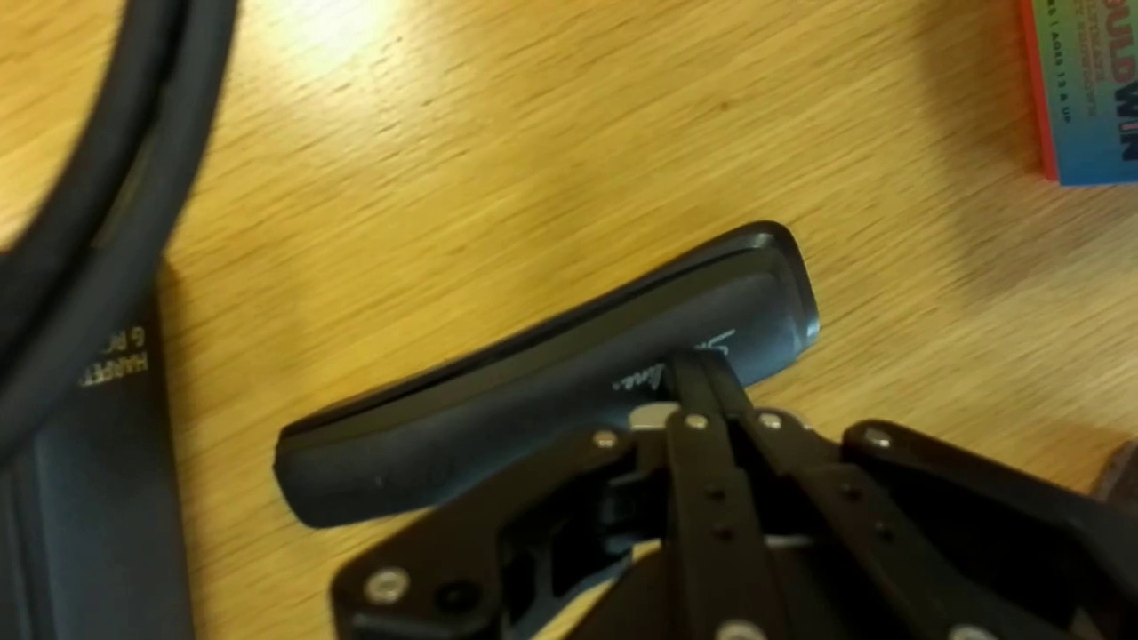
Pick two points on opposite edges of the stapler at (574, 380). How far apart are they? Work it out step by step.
Real span ~ 15.5 cm
Opposite edges: (290, 506), (808, 278)
Span in the image = sqrt((808 - 290)**2 + (506 - 278)**2) = 566 px
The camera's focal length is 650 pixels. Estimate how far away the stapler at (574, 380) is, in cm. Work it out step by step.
Depth = focal length * real span / span in the image = 650 * 15.5 / 566 = 17.8 cm
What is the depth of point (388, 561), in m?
0.09
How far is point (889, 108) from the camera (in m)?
0.20
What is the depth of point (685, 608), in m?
0.07
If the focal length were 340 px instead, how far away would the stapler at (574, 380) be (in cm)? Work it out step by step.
Depth = focal length * real span / span in the image = 340 * 15.5 / 566 = 9.3 cm
